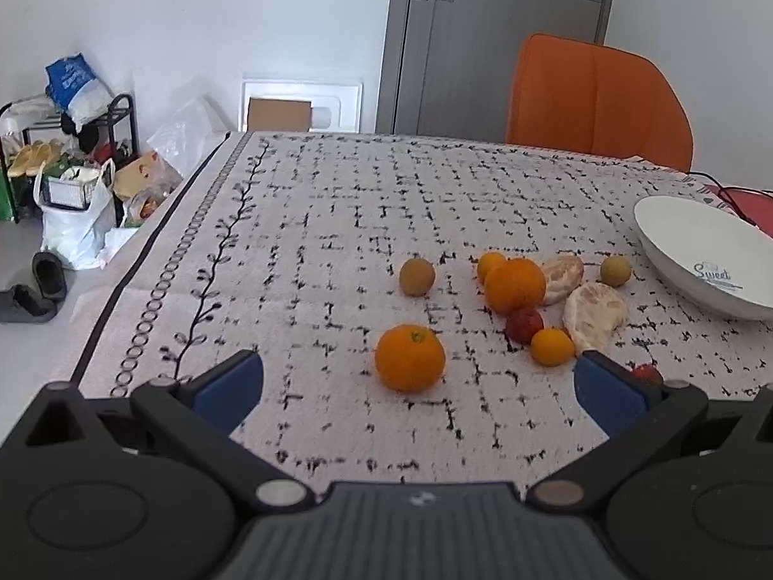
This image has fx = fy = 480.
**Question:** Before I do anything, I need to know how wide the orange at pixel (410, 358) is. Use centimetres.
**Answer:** I'd put it at 3.8 cm.

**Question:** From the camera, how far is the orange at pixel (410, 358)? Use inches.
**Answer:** Somewhere near 9.6 in.

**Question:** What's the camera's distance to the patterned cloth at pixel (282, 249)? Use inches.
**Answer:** Somewhere near 13.9 in.

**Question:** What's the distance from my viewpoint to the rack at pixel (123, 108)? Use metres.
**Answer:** I'd estimate 1.538 m.

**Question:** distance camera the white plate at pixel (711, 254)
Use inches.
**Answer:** 17.2 in from the camera.

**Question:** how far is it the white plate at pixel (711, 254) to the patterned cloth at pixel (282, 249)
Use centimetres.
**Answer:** They're about 42.3 cm apart.

